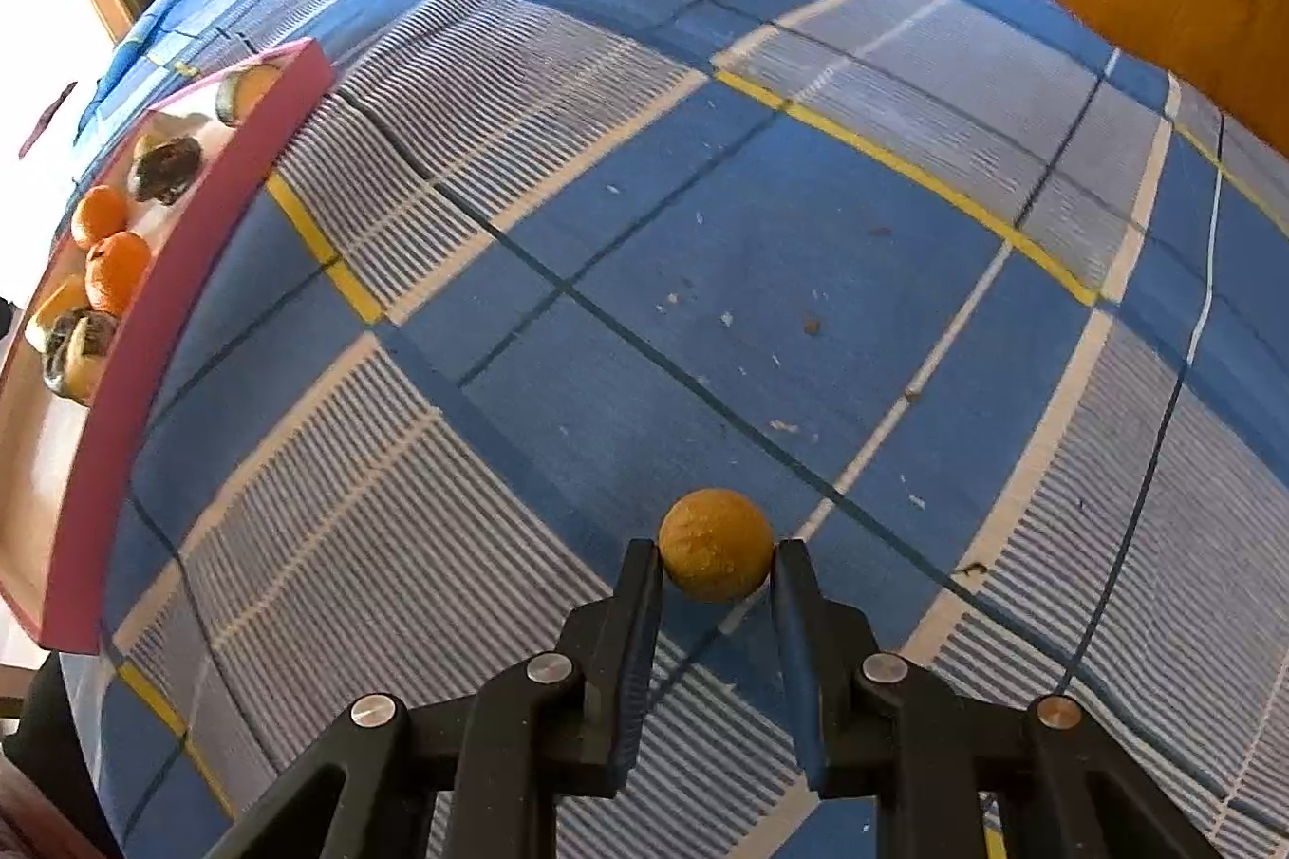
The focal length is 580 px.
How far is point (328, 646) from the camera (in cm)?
11.8
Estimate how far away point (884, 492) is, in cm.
13.9
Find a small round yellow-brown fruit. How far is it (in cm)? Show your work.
Position in the image: (717, 544)
Opposite edges: (701, 600), (728, 490)
Size in pixels = √((728 - 701)² + (600 - 490)²) = 113 px
True size ≈ 2.3 cm
Distance from the camera = focal length × true size / size in pixels = 580 × 2.3 / 113 = 11.8 cm
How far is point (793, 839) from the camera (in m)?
0.10
